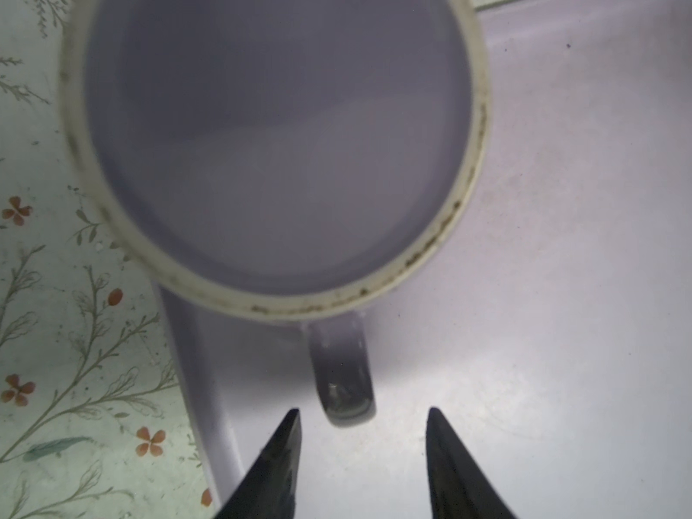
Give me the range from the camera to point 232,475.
13.5cm.
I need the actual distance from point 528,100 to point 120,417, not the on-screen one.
Around 23.8cm.
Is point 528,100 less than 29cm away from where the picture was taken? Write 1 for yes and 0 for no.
1
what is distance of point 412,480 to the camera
That's 13.7cm.
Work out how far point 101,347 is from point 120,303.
It's about 2.1cm.
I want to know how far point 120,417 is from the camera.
It's about 14.1cm away.
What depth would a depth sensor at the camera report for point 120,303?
Somewhere near 14.1cm.
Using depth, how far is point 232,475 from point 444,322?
About 11.7cm apart.
